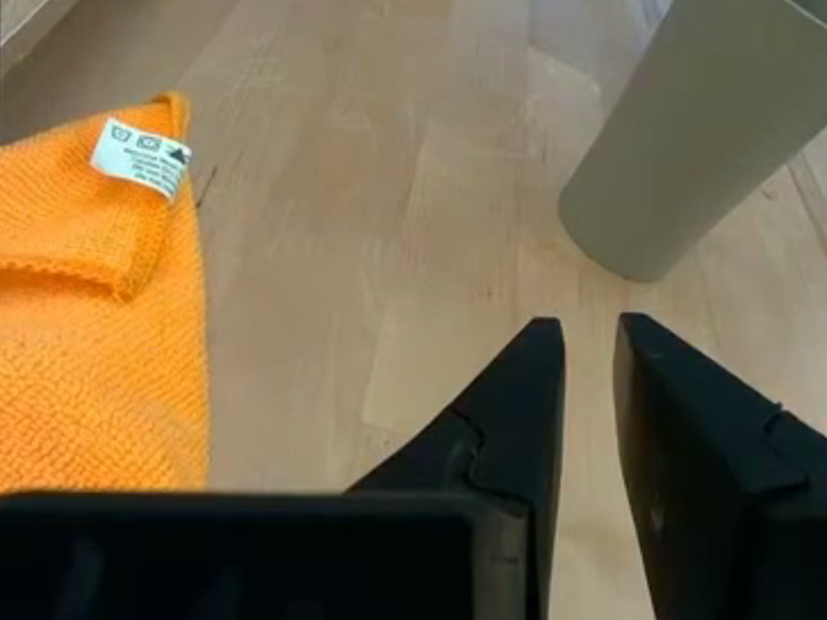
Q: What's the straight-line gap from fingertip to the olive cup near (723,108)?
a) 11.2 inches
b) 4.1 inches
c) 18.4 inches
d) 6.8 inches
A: d
